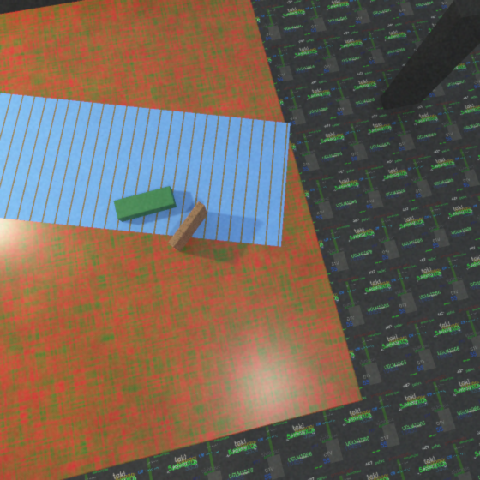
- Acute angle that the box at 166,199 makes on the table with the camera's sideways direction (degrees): 16
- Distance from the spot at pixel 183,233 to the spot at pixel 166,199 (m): 0.08
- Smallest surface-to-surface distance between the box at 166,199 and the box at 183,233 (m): 0.04
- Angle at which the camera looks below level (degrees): 80
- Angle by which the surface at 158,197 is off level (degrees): 0
